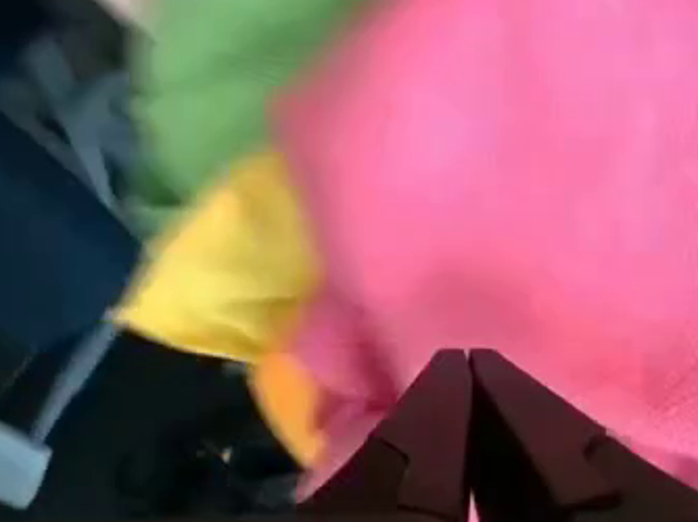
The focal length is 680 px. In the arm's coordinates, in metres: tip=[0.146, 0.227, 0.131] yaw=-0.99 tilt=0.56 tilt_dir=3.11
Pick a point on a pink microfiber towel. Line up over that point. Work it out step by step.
Pink microfiber towel: at (586, 145)
Spot straight below the gripper: (557, 149)
Offset right in the picture ≈ 0.005 m
Offset up in the picture ≈ 0.000 m
Picture right, in the arm's axes = (cos(yaw), sin(yaw)) = (cos(-0.99), sin(-0.99)) = (0.549, -0.836)
Picture up, in the arm's axes = (-sin(yaw), cos(yaw)) = (0.836, 0.549)
Move = offset right × picture right + offset up × picture up = 0.005 × (0.549, -0.836) + 0.000 × (0.836, 0.549) = (0.003, -0.004) m
Target = tip + move = (0.146, 0.227) + (0.003, -0.004) = (0.149, 0.223) m
Length of the move = √(0.003² + (-0.004)²) = 0.005 m
Already lined up (within 0.02 m)? 0.005 < 0.02, so yes
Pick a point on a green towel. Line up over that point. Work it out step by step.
Green towel: at (256, 7)
Spot straight below the gripper: (557, 149)
Offset right in the picture ≈ -0.106 m
Offset up in the picture ≈ -0.007 m, ignoring height (the point only appears above the landing spot because of the viewpoint)
Picture right, in the arm's axes = (cos(yaw), sin(yaw)) = (cos(-0.99), sin(-0.99)) = (0.549, -0.836)
Picture up, in the arm's axes = (-sin(yaw), cos(yaw)) = (0.836, 0.549)
Move = offset right × picture right + offset up × picture up = -0.106 × (0.549, -0.836) + (-0.007) × (0.836, 0.549) = (-0.064, 0.085) m
Target = tip + move = (0.146, 0.227) + (-0.064, 0.085) = (0.082, 0.312) m
Length of the move = √((-0.064)² + 0.085²) = 0.106 m
Already lined up (within 0.02 m)? 0.106 ≥ 0.02, so no
